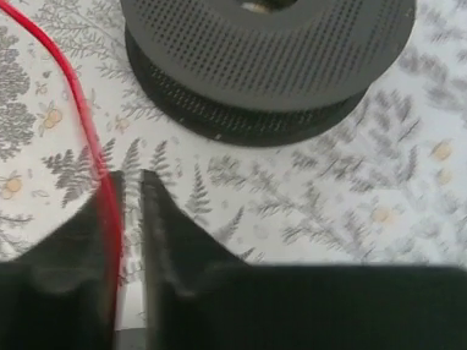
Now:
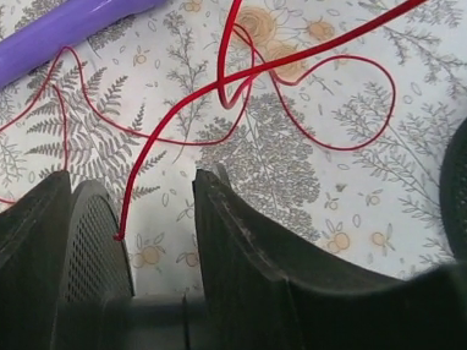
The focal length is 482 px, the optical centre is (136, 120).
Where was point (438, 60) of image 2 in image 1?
out of view
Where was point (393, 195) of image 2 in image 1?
[91, 66]
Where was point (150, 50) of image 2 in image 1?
out of view
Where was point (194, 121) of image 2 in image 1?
out of view
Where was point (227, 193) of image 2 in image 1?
on the gripper
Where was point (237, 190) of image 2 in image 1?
out of view
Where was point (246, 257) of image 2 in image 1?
on the gripper
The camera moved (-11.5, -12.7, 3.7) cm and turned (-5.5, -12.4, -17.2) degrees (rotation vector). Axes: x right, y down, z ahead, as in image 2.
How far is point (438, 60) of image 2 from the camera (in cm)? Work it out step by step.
Match in image 1: out of view, so can't triangulate
Estimated depth ≈ 36.3 cm
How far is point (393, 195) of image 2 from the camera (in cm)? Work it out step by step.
Match in image 1: (91, 66)
Lens distortion: small
Without the rotation = (91, 66) rotated by (5.5, 12.4, 17.2) degrees = (220, 23)
Disparity in x = 220 - 393 = -173 px
Pixels from centre = 220 - 136 = 84 px
Depth = (focal length · move right - pixels from centre · move ahead) / disparity = (482 · (-11.5) - 84 · 3.7) / (-173) = (-5543 - 310.8) / (-173) = -5853.8 / (-173) = 33.8 cm
